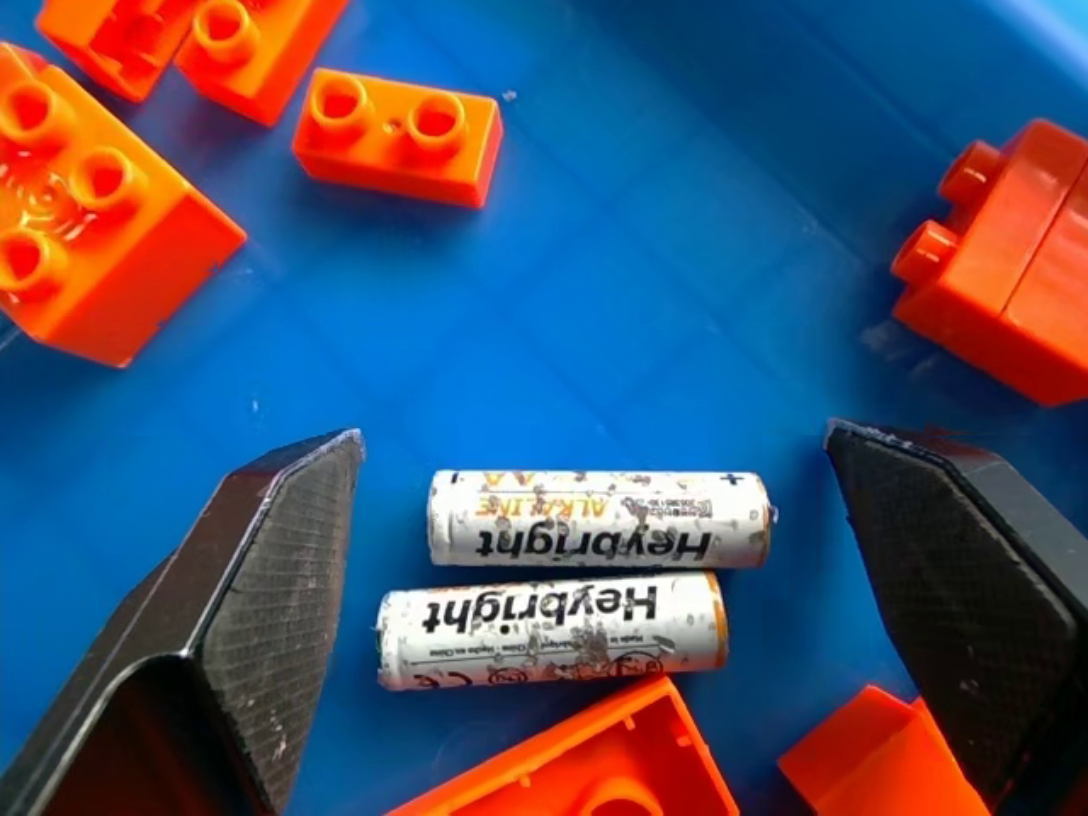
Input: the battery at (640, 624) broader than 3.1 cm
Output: no
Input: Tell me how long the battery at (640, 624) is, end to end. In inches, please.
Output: Maybe 1.9 in.
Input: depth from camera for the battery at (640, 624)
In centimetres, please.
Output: Roughly 9.1 cm.
